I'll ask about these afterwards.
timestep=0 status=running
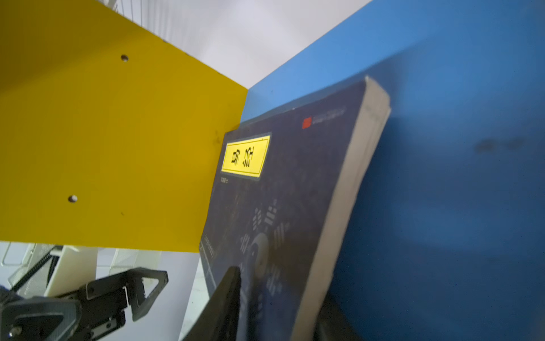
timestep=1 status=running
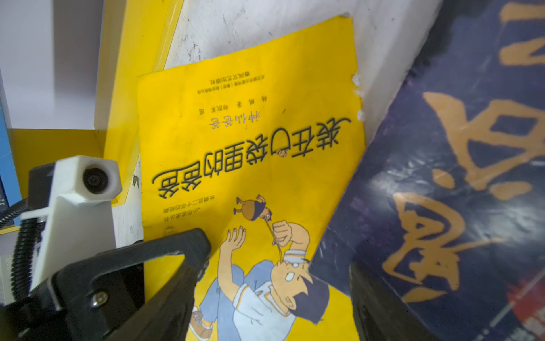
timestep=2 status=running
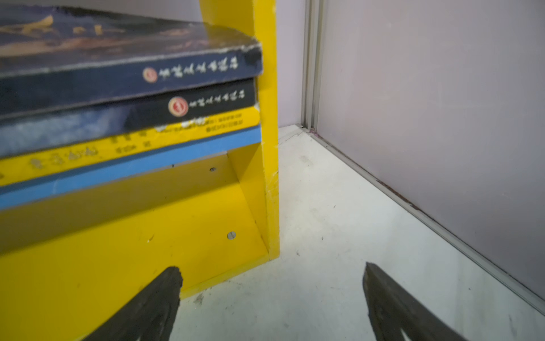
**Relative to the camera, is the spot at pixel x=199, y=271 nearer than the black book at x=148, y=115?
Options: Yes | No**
No

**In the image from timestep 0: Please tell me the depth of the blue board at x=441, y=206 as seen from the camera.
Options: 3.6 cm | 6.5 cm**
6.5 cm

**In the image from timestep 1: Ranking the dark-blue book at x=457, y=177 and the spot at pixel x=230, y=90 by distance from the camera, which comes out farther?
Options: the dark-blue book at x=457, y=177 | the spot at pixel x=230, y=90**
the spot at pixel x=230, y=90

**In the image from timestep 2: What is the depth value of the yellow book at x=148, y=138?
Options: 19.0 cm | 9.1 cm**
9.1 cm

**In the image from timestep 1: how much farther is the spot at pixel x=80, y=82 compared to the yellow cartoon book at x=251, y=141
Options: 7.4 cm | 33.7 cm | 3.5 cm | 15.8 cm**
33.7 cm

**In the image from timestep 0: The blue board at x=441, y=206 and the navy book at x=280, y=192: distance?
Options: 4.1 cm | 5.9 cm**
5.9 cm

